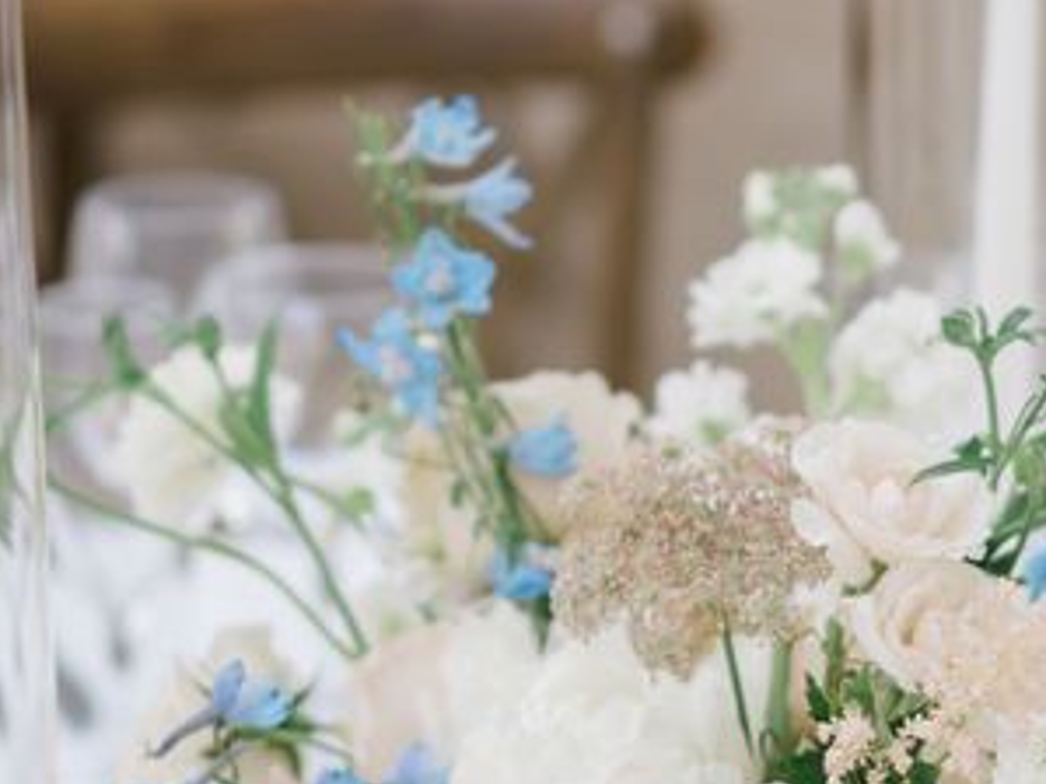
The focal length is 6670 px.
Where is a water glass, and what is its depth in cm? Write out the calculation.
Location: (169, 229)
Endpoints: (68, 243), (285, 211)
Size in the image = sqrt((285 - 68)^2 + (243 - 211)^2) = 219 px
True size ≈ 8.6 cm
Depth = focal length * true size / size in the image = 6670 * 8.6 / 219 = 261.9 cm
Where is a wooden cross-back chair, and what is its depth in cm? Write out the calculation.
Location: (390, 61)
Endpoints: (26, 12), (655, 124)
Size in the image = sqrt((655 - 26)^2 + (124 - 12)^2) = 639 px
True size ≈ 34.8 cm
Depth = focal length * true size / size in the image = 6670 * 34.8 / 639 = 363.2 cm
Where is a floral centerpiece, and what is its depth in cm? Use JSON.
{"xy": [669, 677], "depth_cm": 186.5}
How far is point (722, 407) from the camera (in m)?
2.006
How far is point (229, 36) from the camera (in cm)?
368.6
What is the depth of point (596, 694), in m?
1.867
